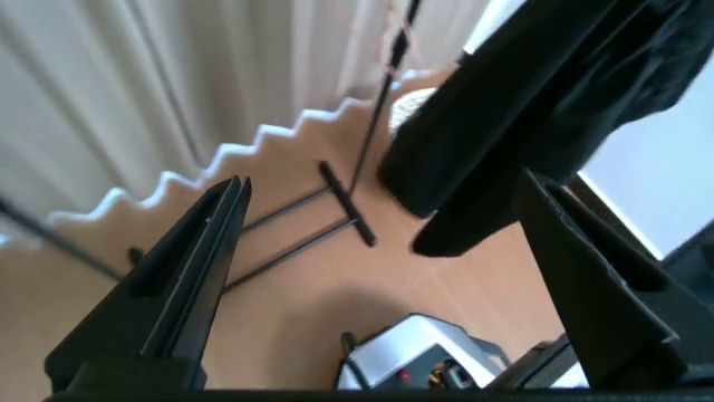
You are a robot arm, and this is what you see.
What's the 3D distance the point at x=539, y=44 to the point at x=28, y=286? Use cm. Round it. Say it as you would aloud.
one hundred fifty-five centimetres
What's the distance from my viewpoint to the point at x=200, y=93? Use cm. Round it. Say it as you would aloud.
one hundred eleven centimetres
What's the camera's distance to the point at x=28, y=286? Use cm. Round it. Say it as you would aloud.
one hundred nineteen centimetres
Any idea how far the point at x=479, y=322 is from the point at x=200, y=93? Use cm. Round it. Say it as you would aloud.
one hundred twenty-four centimetres
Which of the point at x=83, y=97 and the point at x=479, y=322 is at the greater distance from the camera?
the point at x=479, y=322
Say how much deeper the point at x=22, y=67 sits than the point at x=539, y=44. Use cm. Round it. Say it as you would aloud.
thirty-nine centimetres
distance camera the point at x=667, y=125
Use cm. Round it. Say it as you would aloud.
one hundred thirty centimetres
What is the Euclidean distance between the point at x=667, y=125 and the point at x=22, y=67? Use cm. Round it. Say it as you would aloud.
one hundred eighty-eight centimetres
